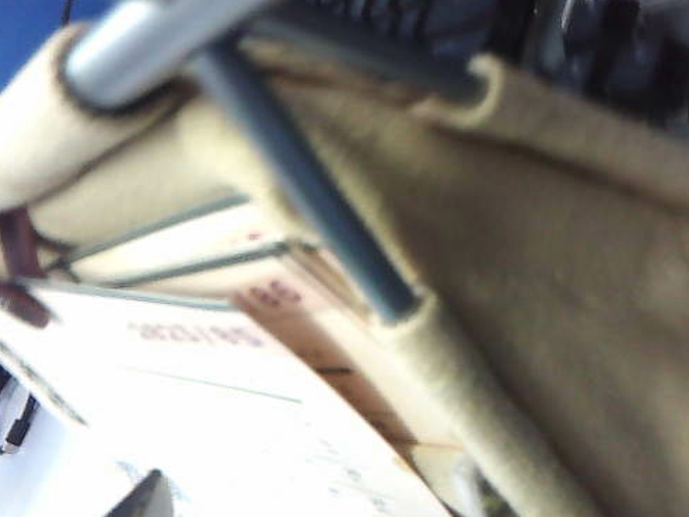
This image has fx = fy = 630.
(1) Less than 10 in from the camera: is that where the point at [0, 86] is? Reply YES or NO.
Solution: NO
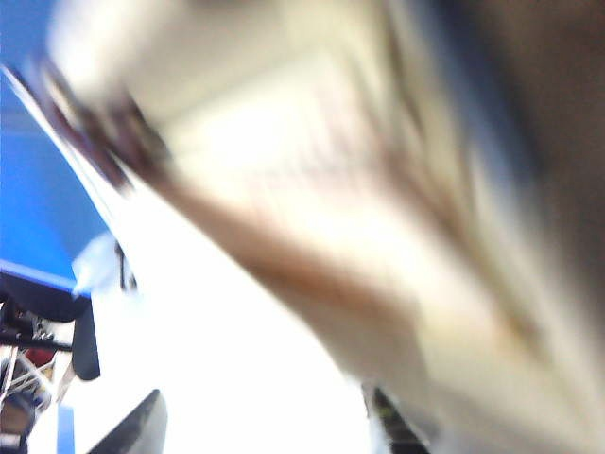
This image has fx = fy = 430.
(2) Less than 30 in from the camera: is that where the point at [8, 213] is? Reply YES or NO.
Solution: YES
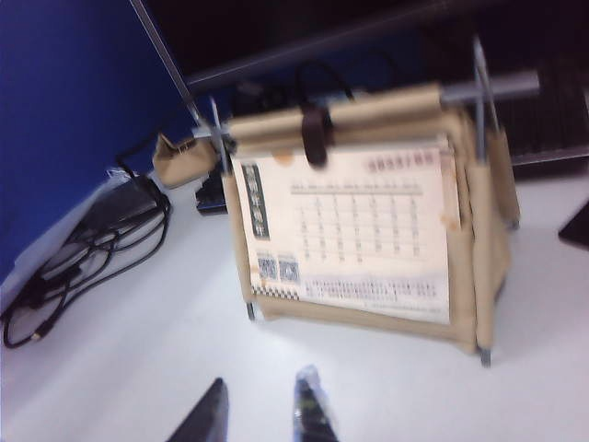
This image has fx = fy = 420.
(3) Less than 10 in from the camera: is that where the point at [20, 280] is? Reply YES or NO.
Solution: NO
